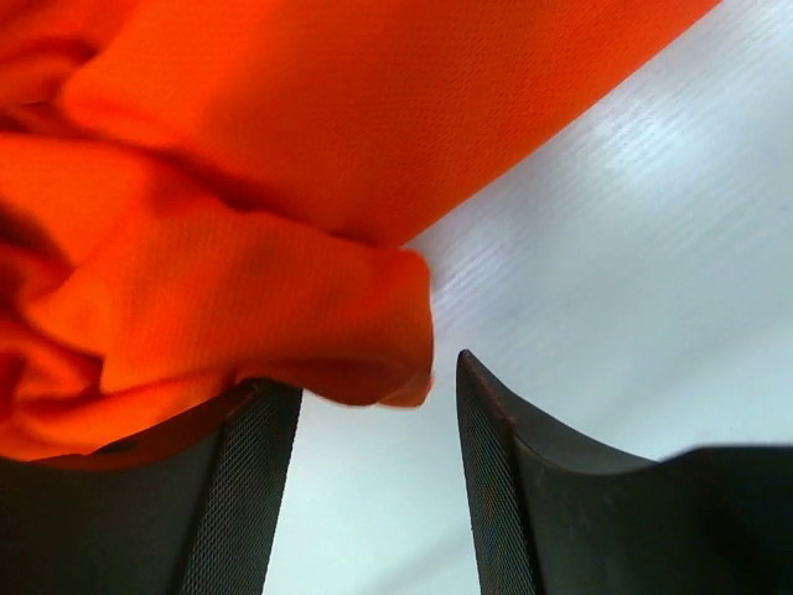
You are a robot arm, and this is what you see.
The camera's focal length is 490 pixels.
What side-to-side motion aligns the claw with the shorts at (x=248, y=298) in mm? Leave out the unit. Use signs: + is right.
-29
